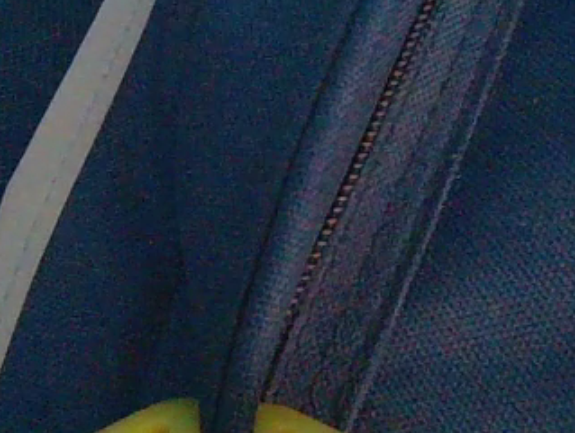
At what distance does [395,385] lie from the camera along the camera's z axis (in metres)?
0.094

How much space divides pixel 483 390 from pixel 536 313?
1.3 cm

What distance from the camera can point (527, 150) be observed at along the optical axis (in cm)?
10.2

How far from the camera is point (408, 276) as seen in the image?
0.309ft

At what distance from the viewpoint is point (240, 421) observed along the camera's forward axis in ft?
0.266

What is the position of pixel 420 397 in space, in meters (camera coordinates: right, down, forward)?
(0.017, 0.023, 0.094)

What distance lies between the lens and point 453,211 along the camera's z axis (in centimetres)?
9.8

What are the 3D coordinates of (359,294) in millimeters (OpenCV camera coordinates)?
(9, 10, 89)

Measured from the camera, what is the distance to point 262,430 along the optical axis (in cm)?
8.1

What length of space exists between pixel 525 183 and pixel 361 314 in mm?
31

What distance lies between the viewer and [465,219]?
0.322 ft

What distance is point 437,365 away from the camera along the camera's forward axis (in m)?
0.095

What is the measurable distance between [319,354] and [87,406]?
0.042 meters

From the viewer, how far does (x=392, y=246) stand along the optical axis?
0.091 metres

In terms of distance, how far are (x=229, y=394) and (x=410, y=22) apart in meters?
0.050

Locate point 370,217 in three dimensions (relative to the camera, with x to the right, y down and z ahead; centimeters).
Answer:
(1.0, 0.0, 8.7)
